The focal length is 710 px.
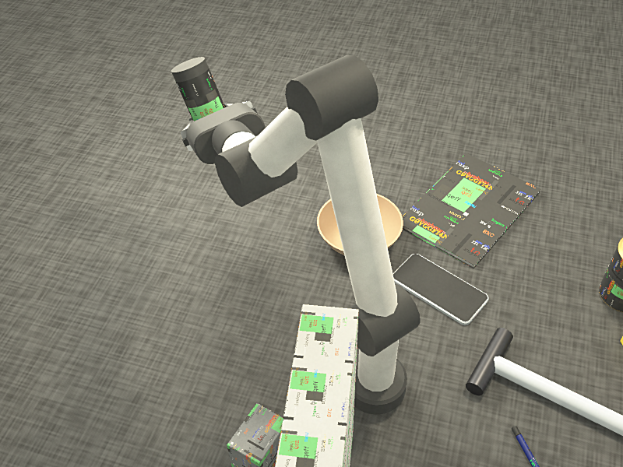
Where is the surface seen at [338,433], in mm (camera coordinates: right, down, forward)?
(25, 188, 669)

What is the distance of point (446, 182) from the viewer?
129.7 cm

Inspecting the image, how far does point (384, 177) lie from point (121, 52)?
706 millimetres

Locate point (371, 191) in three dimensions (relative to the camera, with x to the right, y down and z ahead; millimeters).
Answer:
(67, -47, 791)

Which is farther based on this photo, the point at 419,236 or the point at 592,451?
the point at 419,236

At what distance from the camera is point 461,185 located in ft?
4.234

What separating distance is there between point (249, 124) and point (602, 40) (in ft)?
3.374

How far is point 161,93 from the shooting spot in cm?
150.9

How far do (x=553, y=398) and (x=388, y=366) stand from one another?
9.68 inches

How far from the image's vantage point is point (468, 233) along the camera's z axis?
1.213 m

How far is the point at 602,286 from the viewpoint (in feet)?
3.666

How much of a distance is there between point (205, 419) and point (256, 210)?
41.0 centimetres

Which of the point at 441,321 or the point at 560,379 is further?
the point at 441,321

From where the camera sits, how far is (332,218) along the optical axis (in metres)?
1.226

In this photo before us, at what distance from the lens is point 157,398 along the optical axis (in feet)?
3.363

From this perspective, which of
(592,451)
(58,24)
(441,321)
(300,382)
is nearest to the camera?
(300,382)

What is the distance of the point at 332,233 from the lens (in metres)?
1.216

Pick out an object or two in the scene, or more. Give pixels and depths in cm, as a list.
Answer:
- hammer (535, 383): 100.3 cm
- box (256, 439): 88.9 cm
- book (469, 209): 125.0 cm
- phone (440, 289): 113.6 cm
